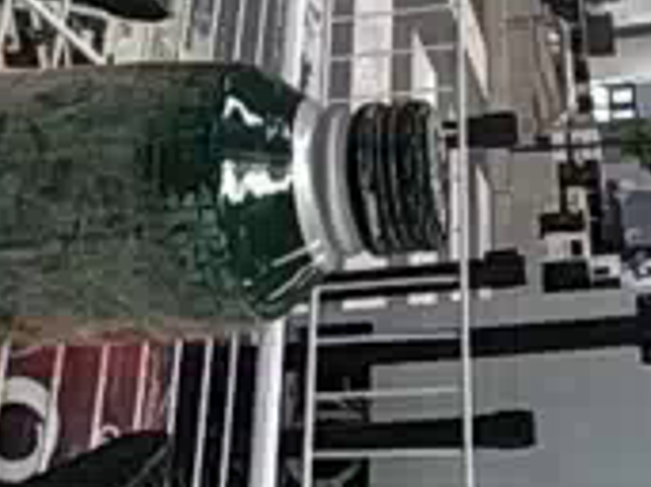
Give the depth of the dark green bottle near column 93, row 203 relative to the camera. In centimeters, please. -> 19.5 cm
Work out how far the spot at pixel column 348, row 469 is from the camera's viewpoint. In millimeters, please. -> 2143 mm
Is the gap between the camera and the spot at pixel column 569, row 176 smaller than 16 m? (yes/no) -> yes
